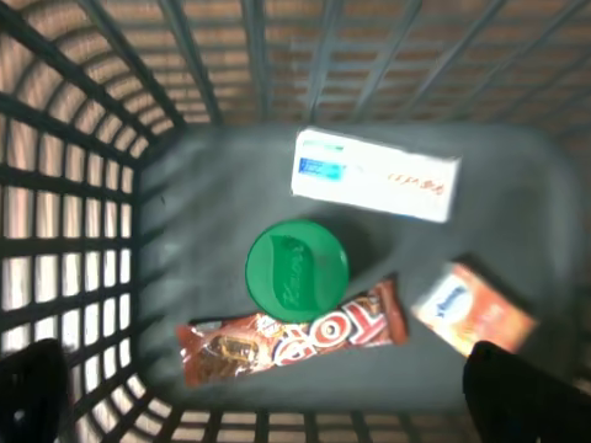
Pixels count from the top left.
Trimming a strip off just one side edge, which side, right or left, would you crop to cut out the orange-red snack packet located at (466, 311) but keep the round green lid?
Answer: right
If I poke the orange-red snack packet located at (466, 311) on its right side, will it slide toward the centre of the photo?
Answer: yes
